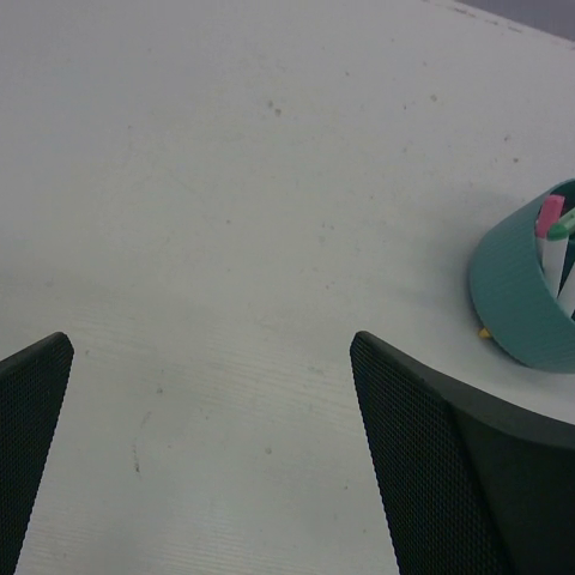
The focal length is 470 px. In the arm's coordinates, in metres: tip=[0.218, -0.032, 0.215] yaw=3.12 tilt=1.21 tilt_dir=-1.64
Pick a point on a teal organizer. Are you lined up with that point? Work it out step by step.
Teal organizer: pixel (515, 304)
Spot straight below the gripper: (175, 424)
Error right in the image ≈ 0.254 m
Error up in the image ≈ 0.088 m
Image right, in the arm's axes = (cos(yaw), sin(yaw)) = (cos(3.12), sin(3.12)) = (-1.000, 0.022)
Image up, in the arm's axes = (-sin(yaw), cos(yaw)) = (-0.022, -1.000)
Move = error right · image right + error up · image up = 0.254 · (-1.000, 0.022) + 0.088 · (-0.022, -1.000) = (-0.256, -0.082) m
Goal = tip + move = (0.218, -0.032) + (-0.256, -0.082) = (-0.038, -0.114) m
Length of the move = √((-0.256)² + (-0.082)²) = 0.269 m
Lined up (within 0.02 m)? 0.269 ≥ 0.02, so no
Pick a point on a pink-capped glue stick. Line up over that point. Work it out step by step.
Pink-capped glue stick: pixel (552, 206)
Spot straight below the gripper: (175, 424)
Error right in the image ≈ 0.253 m
Error up in the image ≈ 0.141 m
Image right, in the arm's axes = (cos(yaw), sin(yaw)) = (cos(3.12), sin(3.12)) = (-1.000, 0.022)
Image up, in the arm's axes = (-sin(yaw), cos(yaw)) = (-0.022, -1.000)
Move = error right · image right + error up · image up = 0.253 · (-1.000, 0.022) + 0.141 · (-0.022, -1.000) = (-0.256, -0.135) m
Goal = tip + move = (0.218, -0.032) + (-0.256, -0.135) = (-0.038, -0.167) m
Length of the move = √((-0.256)² + (-0.135)²) = 0.289 m
Lined up already (within 0.02 m)? 0.289 ≥ 0.02, so no
